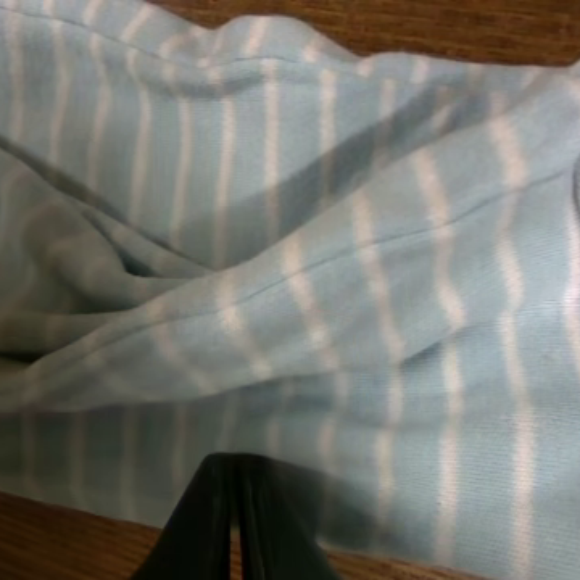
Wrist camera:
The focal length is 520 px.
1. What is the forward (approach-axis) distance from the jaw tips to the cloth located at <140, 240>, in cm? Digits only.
2.5
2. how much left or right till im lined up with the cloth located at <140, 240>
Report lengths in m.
0.020 to the left
